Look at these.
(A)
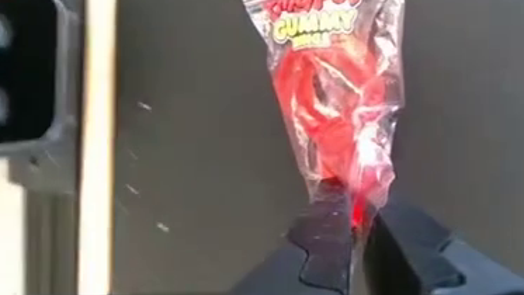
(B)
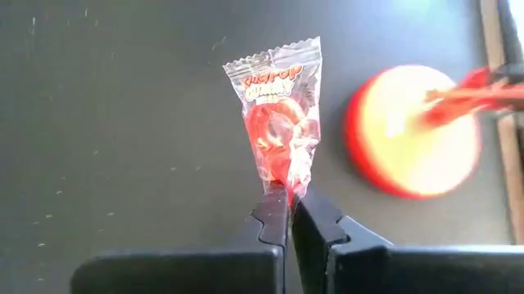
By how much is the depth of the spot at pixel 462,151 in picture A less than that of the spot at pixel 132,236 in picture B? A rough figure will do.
12 centimetres
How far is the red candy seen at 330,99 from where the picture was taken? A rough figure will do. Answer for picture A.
10 centimetres
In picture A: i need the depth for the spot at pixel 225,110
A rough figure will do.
13 centimetres
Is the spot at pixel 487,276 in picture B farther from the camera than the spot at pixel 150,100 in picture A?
no
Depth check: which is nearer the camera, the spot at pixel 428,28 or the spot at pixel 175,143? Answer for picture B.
the spot at pixel 175,143
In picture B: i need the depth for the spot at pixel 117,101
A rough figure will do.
25 centimetres
